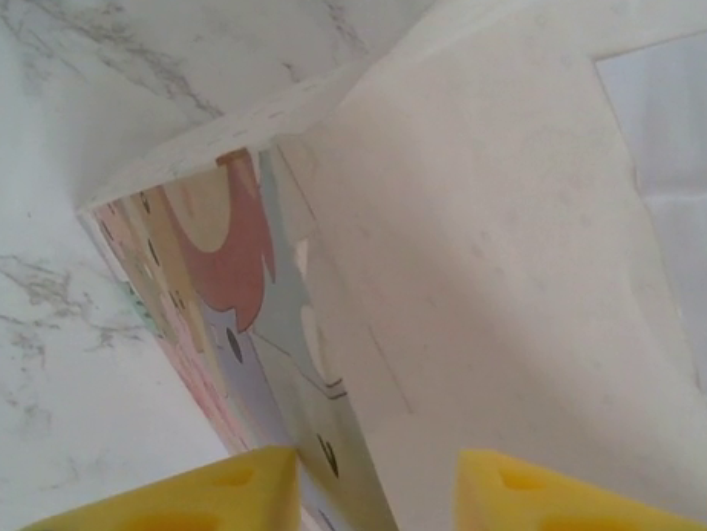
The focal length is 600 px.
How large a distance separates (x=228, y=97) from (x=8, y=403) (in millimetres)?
188

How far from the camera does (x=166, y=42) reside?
31.1 cm

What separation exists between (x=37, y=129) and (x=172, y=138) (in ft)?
0.202

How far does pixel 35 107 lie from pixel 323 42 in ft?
0.524

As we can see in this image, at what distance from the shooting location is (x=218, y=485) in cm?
7.6

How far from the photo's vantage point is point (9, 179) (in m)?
0.278

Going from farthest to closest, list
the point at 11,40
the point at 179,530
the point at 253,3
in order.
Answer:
the point at 253,3 → the point at 11,40 → the point at 179,530

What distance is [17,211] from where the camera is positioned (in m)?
0.280

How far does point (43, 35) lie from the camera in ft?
0.930

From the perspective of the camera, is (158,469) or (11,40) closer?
(11,40)

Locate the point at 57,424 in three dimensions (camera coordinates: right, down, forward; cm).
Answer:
(-14.5, 7.8, 29.1)

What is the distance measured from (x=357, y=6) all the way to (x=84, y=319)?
237mm

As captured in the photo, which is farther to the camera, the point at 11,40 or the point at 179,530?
the point at 11,40

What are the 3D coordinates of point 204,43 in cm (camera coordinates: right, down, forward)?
(-7.8, -11.6, 32.1)

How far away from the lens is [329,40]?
35.8cm

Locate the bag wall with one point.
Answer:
[343,432]

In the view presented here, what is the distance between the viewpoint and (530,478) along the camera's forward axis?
0.255ft

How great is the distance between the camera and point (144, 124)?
0.307 m
